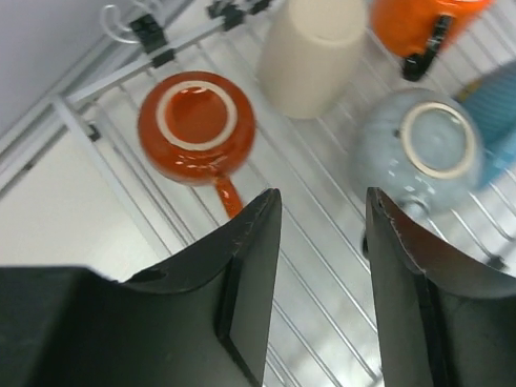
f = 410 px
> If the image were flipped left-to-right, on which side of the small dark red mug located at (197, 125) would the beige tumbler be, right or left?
Left
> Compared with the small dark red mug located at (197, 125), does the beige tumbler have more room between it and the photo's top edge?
No
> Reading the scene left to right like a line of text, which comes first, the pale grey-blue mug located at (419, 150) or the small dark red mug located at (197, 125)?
The small dark red mug
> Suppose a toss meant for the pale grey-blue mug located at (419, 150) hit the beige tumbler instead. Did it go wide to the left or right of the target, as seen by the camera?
Left
